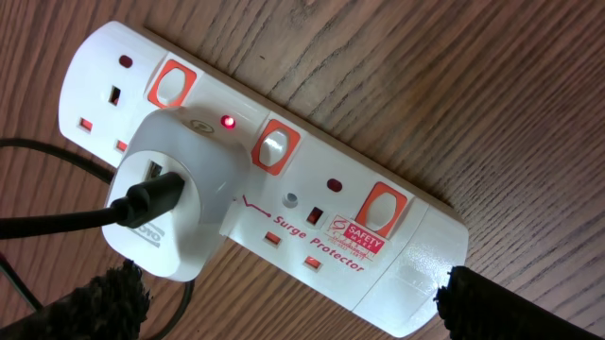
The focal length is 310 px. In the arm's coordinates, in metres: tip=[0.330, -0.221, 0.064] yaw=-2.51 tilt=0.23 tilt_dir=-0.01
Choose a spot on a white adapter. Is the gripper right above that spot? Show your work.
White adapter: at (180, 204)
Going straight down, the gripper lands at: (318, 217)
Offset right in the picture: about -0.046 m
Offset up in the picture: about 0.017 m
Picture right, in the arm's axes = (cos(yaw), sin(yaw)) = (cos(-2.51), sin(-2.51)) = (-0.807, -0.590)
Picture up, in the arm's axes = (-sin(yaw), cos(yaw)) = (0.590, -0.807)
Move = offset right * picture right + offset up * picture up = -0.046 * (-0.807, -0.590) + 0.017 * (0.590, -0.807) = (0.047, 0.013) m
Target = tip + move = (0.330, -0.221) + (0.047, 0.013) = (0.377, -0.208) m
Distance to move = sqrt(0.047^2 + 0.013^2) = 0.049 m
Lined up (within 0.02 m)? 0.049 >= 0.02, so no
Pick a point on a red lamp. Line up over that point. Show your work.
Red lamp: at (229, 122)
Going straight down, the gripper lands at: (318, 217)
Offset right in the picture: about -0.042 m
Offset up in the picture: about 0.041 m
Picture right, in the arm's axes = (cos(yaw), sin(yaw)) = (cos(-2.51), sin(-2.51)) = (-0.807, -0.590)
Picture up, in the arm's axes = (-sin(yaw), cos(yaw)) = (0.590, -0.807)
Move = offset right * picture right + offset up * picture up = -0.042 * (-0.807, -0.590) + 0.041 * (0.590, -0.807) = (0.058, -0.008) m
Target = tip + move = (0.330, -0.221) + (0.058, -0.008) = (0.388, -0.229) m
Distance to move = sqrt(0.058^2 + (-0.008)^2) = 0.059 m
Lined up already (within 0.02 m)? 0.059 >= 0.02, so no
